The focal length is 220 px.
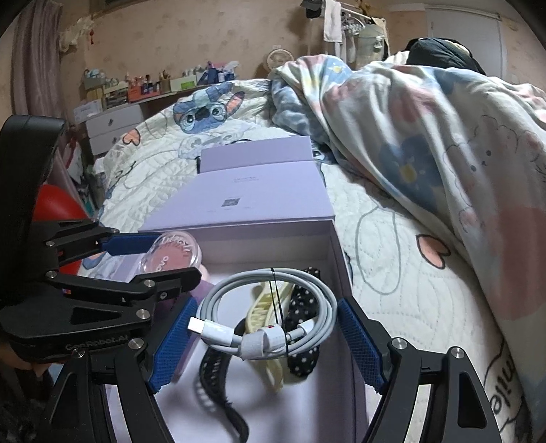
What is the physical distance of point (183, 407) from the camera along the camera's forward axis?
0.122 m

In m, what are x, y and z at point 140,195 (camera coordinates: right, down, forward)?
(-0.254, -0.054, 0.371)

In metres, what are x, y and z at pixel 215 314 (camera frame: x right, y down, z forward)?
(-0.031, 0.050, 0.111)

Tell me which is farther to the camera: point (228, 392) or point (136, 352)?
point (228, 392)

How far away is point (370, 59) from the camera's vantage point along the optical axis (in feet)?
3.990

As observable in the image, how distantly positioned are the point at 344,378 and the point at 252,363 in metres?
0.075

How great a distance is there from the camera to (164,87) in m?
1.280

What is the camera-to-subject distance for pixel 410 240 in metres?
0.242

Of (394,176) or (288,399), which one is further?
(394,176)

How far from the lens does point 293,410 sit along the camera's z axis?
119 millimetres

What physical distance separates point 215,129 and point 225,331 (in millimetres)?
623

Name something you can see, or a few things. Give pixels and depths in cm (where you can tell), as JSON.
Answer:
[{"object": "coiled white charging cable", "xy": [218, 290]}, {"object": "black lace band", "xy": [215, 384]}, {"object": "box", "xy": [339, 265], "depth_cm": 17.7}, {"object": "compact", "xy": [173, 254], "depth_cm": 16.3}]

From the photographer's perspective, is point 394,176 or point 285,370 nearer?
point 285,370

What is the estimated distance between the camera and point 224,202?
25.8cm

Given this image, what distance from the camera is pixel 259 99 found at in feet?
2.250

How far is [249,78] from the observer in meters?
1.572

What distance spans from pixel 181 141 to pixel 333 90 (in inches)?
16.51

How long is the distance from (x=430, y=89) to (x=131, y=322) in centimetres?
46.3
